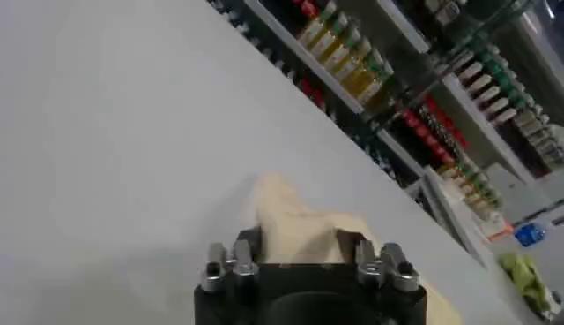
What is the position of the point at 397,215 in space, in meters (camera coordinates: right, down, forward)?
(0.201, 0.086, 0.511)

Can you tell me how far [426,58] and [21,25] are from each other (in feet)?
4.323

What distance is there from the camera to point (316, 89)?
4.656ft

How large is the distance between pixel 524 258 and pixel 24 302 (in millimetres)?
1368

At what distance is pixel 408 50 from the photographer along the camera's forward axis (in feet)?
4.556

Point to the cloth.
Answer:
(295, 225)

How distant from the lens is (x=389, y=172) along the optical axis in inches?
59.81

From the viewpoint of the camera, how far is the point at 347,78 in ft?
4.219

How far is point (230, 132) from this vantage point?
0.951 feet

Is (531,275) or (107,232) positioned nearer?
(107,232)

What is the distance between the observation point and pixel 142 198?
174 mm

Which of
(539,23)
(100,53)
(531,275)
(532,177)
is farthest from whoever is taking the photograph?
(532,177)

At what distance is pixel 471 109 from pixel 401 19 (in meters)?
0.538

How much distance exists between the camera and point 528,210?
149.5cm

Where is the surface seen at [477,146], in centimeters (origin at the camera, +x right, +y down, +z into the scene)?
(118.0, -12.1, 175.2)

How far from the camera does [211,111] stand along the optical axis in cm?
28.9

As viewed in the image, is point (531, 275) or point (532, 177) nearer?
point (531, 275)

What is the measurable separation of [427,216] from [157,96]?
2.079 ft
